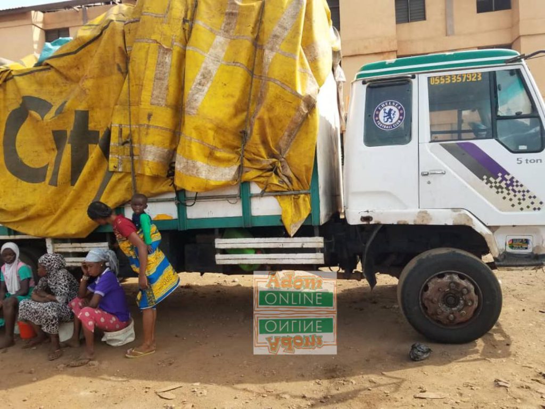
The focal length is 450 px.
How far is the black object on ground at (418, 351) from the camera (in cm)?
349.6
